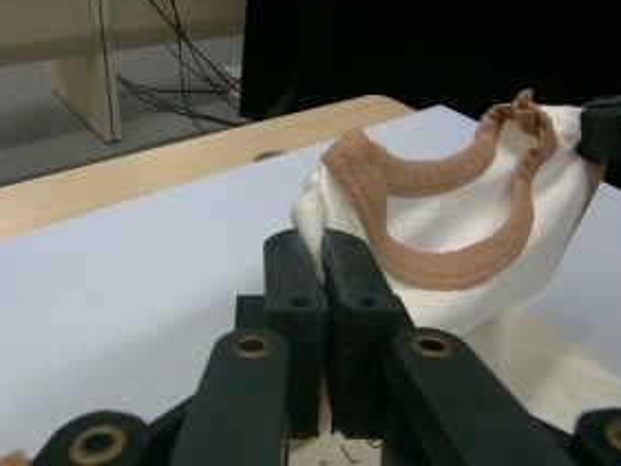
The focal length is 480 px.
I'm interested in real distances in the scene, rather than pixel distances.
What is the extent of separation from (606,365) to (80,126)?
1891 mm

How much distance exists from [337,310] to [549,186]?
0.169 m

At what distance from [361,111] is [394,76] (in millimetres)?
711

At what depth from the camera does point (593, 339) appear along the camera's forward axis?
1.087 ft

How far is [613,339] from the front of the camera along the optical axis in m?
0.334

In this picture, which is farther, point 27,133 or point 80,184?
point 27,133

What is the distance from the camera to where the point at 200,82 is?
2.192m

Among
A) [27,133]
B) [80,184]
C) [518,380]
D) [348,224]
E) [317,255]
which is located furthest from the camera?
[27,133]

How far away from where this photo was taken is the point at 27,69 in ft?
7.025

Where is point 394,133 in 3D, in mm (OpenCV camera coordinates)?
(91, -109, 538)

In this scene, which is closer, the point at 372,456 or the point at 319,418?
the point at 319,418

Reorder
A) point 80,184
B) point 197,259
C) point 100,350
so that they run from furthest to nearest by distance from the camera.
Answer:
point 80,184
point 197,259
point 100,350

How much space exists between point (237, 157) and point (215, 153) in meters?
0.023

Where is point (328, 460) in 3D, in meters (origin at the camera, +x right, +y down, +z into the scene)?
(0.008, 0.111, 0.234)

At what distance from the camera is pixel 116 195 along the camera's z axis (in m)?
0.410

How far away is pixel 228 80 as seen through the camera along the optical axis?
2.199 metres

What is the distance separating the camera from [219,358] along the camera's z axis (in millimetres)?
68

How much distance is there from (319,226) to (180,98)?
83.12 inches

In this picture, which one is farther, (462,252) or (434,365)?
(462,252)

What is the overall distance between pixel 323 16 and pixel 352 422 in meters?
1.399

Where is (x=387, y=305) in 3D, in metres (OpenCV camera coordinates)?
(0.012, 0.012, 0.079)

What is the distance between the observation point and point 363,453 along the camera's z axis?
24.0 cm

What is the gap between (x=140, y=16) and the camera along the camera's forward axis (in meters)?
1.537
